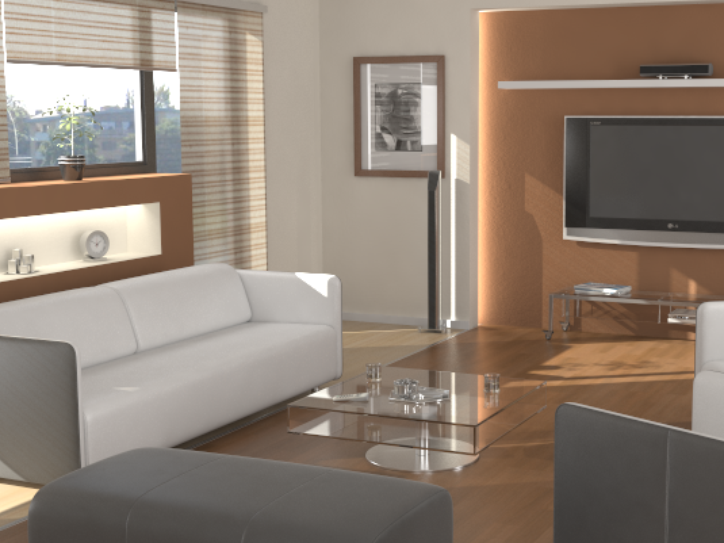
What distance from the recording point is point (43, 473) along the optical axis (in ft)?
16.6

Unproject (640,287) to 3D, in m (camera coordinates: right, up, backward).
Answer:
(1.98, -0.12, -8.41)

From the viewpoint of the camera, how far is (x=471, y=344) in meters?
8.21

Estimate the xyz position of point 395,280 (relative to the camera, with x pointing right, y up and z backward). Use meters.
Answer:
(0.26, -0.07, -9.04)

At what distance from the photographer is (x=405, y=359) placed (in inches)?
305

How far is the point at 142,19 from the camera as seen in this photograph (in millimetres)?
7213

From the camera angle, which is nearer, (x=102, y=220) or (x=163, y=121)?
(x=102, y=220)

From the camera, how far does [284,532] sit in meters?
3.66

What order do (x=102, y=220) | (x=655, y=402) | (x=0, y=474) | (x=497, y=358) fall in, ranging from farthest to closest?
(x=497, y=358), (x=102, y=220), (x=655, y=402), (x=0, y=474)

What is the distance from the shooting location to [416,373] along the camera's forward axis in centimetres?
593

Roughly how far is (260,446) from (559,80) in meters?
3.99

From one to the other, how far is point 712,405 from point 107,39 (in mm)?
4256

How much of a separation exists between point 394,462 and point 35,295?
2.23 metres

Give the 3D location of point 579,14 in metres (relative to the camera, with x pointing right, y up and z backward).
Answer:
(1.54, 1.82, -8.38)

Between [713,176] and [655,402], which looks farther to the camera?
[713,176]

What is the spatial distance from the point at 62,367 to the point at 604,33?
4.89 m

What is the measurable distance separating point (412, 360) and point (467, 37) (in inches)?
95.8

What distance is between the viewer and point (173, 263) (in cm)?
747

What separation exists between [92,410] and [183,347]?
128cm

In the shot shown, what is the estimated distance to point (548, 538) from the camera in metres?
4.44

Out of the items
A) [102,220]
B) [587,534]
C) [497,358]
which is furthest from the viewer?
[497,358]

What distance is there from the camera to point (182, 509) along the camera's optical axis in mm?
3853
